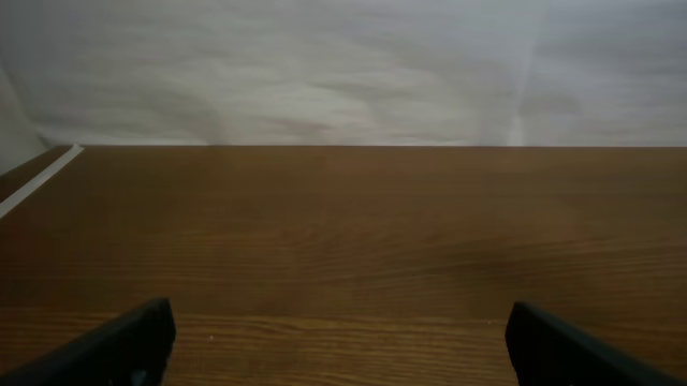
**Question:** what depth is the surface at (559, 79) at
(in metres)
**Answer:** 0.559 metres

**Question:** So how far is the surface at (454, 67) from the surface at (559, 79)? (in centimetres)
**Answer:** 17.3 centimetres

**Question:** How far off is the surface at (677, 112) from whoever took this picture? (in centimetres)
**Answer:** 57.4 centimetres

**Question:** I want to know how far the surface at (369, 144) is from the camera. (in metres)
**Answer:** 0.635 metres

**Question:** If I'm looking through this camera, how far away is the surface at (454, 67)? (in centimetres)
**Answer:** 55.8 centimetres

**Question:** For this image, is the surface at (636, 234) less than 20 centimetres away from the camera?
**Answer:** no

